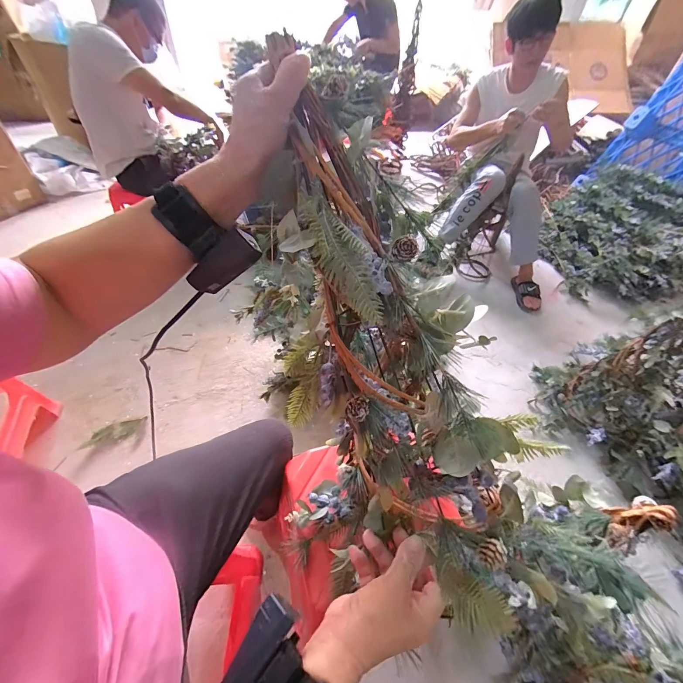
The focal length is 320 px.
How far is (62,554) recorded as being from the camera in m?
0.207

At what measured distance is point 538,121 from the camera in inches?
76.78

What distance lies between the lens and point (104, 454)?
1.059m

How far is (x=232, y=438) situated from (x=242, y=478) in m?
0.086

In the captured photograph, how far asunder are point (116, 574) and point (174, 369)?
114.7 centimetres

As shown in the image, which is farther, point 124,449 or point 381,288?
point 124,449

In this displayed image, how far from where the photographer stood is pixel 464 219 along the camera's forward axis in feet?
5.957

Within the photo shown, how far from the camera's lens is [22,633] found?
0.569 feet

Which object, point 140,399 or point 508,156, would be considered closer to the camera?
point 140,399

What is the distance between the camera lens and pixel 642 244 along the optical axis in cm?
213.5

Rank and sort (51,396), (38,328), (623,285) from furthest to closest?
1. (623,285)
2. (51,396)
3. (38,328)

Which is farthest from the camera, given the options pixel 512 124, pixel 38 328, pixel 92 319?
pixel 512 124

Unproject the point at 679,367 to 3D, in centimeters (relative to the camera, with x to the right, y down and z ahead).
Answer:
(136.5, 10.5, 129.5)

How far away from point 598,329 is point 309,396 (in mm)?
1952

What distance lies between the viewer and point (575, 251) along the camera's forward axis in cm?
221.5

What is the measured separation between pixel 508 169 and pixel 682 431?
158.7 cm

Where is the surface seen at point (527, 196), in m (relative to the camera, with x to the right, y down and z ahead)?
(0.999, -0.779, 1.721)

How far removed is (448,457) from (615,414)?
124.1cm

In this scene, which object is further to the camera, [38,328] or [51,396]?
[51,396]

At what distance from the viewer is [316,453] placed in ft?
1.957

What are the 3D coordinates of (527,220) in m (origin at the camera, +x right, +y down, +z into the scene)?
(1.024, -0.665, 1.768)

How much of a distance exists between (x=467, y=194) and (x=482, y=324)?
0.713 meters

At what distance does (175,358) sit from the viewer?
4.512 feet
